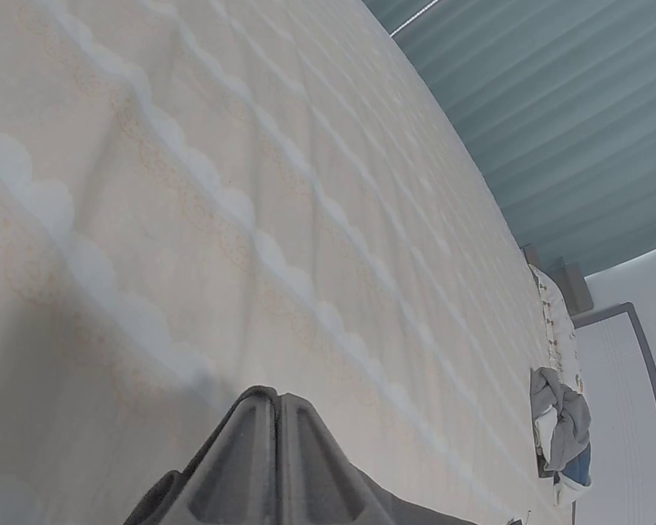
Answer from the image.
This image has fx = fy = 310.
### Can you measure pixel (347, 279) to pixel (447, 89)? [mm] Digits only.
1384

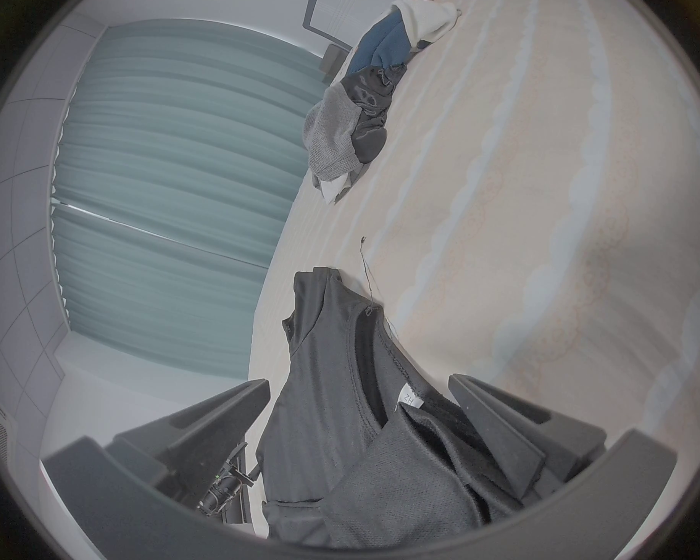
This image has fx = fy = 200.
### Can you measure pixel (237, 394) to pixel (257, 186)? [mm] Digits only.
1557

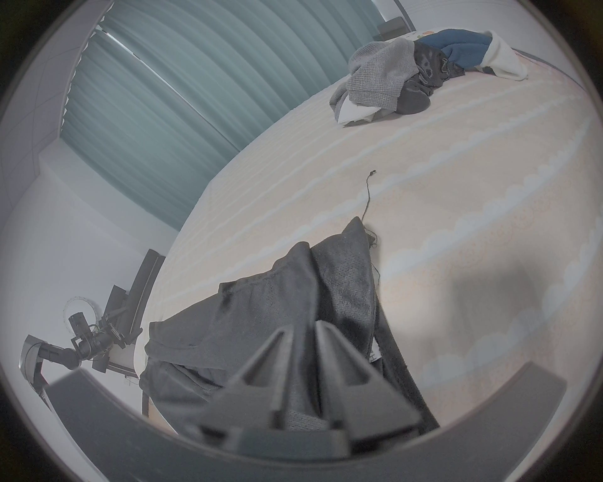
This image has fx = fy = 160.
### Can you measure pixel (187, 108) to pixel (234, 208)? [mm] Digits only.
1476

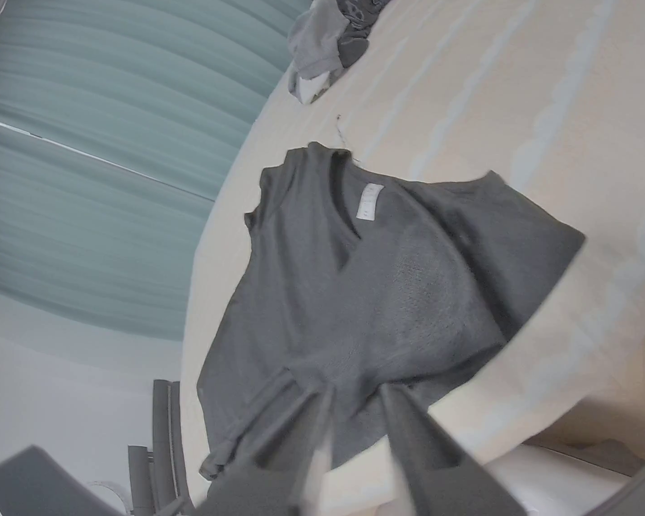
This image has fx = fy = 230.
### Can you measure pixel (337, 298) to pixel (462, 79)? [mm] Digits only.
206

